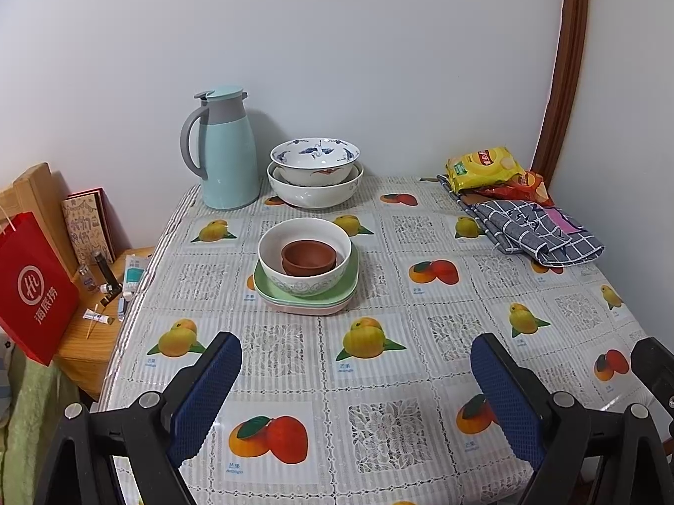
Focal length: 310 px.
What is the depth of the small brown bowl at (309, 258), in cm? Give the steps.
True size ~ 7.2 cm
Edge pixels: (281, 258), (337, 258)
Size in pixels = 337 - 281 = 56 px
Depth = focal length * true size / size in pixels = 310 * 7.2 / 56 = 39.9 cm
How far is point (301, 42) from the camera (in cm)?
52.7
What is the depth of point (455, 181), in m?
0.66
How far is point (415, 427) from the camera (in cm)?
28.2
